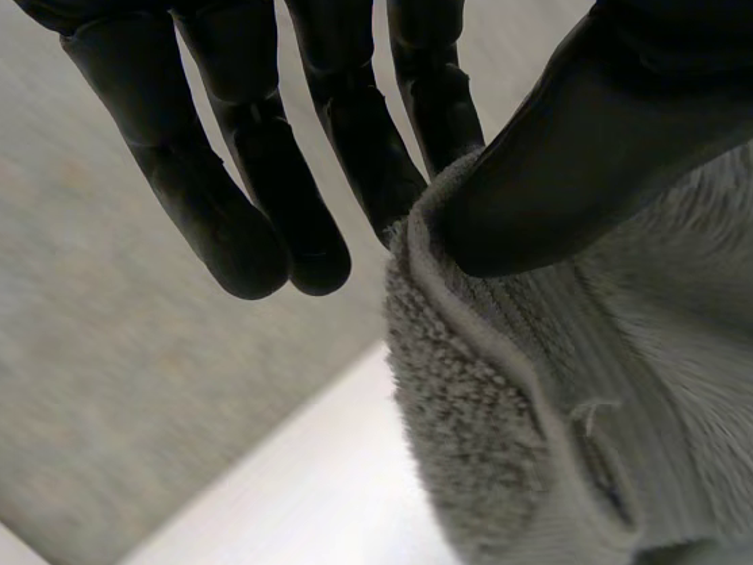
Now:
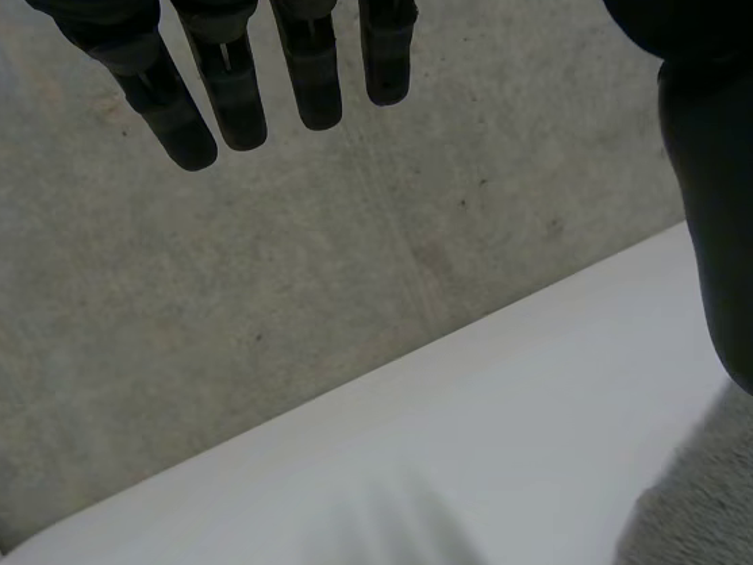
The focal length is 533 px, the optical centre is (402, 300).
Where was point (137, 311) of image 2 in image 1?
[148, 354]
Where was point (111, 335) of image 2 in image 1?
[130, 382]
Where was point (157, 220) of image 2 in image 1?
[145, 269]
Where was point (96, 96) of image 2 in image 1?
[58, 169]
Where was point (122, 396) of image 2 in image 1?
[155, 433]
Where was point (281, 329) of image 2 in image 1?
[281, 337]
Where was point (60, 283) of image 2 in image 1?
[71, 347]
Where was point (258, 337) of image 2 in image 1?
[262, 349]
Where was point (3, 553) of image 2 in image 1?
out of view
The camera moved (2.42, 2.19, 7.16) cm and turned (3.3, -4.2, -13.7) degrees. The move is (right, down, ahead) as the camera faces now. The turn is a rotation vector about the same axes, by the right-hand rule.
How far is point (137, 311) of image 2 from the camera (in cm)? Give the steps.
Match in image 1: (148, 354)
Lens distortion: small
Without the rotation = (148, 354) rotated by (-3.3, 4.2, 13.7) degrees = (184, 327)
Disparity in x = 184 - 137 = 47 px
Pixels from centre = 184 - 402 = -218 px
Depth = (focal length * move right - pixels from centre * move ahead) / disparity = (533 * 2.42 - (-218) * 7.16) / 47 = (1289.86 - (-1560.88)) / 47 = 2850.74 / 47 = 60.7 cm
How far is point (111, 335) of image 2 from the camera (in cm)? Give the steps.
Match in image 1: (130, 382)
Lens distortion: small
Without the rotation = (130, 382) rotated by (-3.3, 4.2, 13.7) degrees = (161, 349)
Disparity in x = 161 - 111 = 50 px
Pixels from centre = 161 - 402 = -241 px
Depth = (focal length * move right - pixels from centre * move ahead) / disparity = (533 * 2.42 - (-241) * 7.16) / 50 = (1289.86 - (-1725.56)) / 50 = 3015.42 / 50 = 60.3 cm
